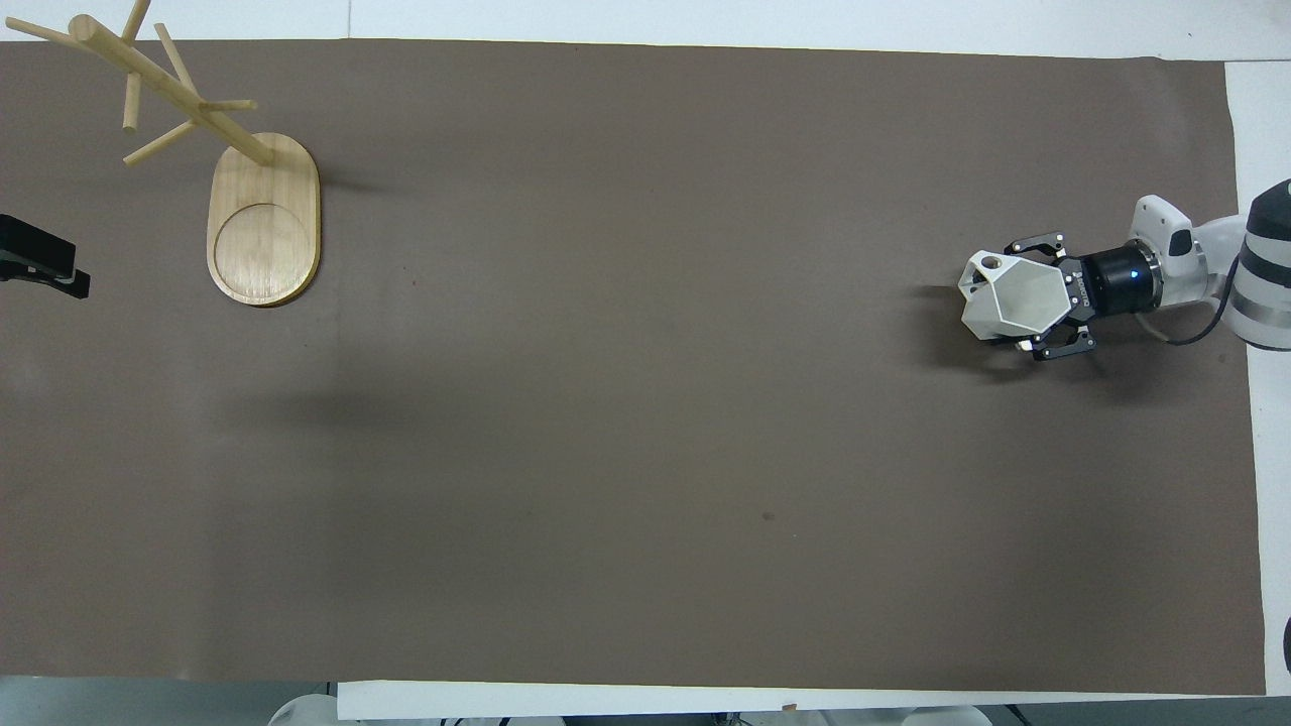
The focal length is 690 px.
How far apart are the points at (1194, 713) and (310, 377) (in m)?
1.978
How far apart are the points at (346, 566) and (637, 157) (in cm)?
61.5
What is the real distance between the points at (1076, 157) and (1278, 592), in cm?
58.6
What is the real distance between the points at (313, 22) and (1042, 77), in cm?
94.4
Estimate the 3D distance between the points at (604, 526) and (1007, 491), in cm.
49.5
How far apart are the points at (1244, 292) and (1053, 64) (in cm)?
37.3
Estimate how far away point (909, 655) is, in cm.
82.2
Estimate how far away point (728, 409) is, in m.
0.848
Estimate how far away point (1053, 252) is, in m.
0.794
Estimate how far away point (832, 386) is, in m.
0.850
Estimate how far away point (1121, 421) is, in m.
0.846
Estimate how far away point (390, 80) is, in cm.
88.2
